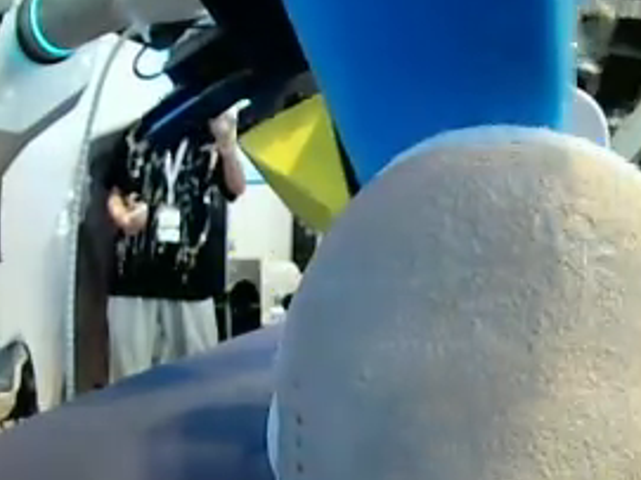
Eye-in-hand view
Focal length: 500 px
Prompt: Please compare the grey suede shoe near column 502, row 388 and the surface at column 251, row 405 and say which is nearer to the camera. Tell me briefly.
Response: The grey suede shoe near column 502, row 388 is closest.

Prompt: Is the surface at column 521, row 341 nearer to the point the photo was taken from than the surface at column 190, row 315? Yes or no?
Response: yes

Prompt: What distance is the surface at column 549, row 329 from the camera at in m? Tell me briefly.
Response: Looks like 0.057 m.

